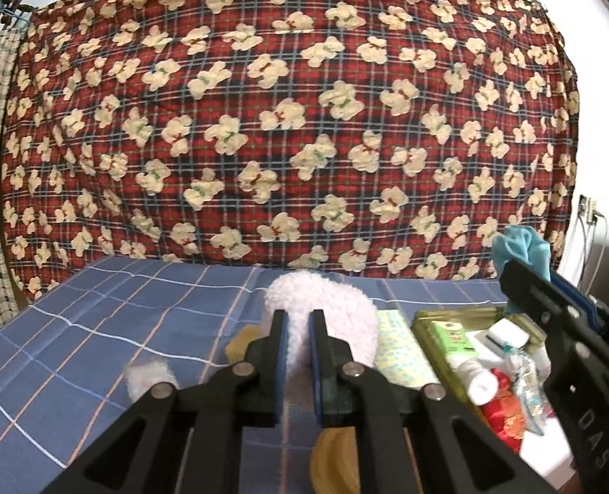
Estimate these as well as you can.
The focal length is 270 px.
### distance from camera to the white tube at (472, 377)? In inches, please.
6.9 inches

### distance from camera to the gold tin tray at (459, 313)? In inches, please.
12.5 inches

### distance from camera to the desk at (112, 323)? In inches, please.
11.1 inches

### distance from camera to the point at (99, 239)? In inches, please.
19.7 inches

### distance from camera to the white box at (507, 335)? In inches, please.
10.7 inches

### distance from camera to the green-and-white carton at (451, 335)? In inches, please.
10.9 inches

